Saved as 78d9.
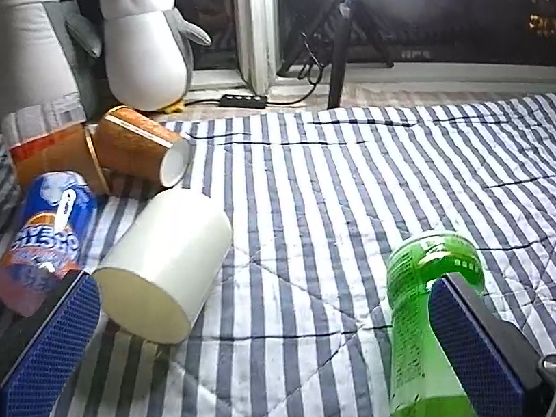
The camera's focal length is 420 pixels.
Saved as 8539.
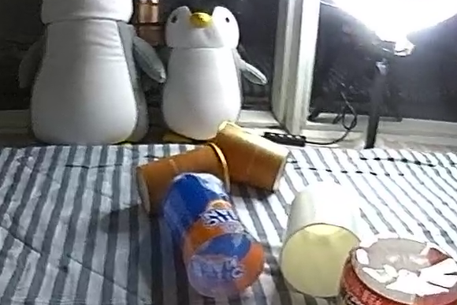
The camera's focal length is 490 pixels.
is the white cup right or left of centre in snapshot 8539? Right.
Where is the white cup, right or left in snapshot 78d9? Left.
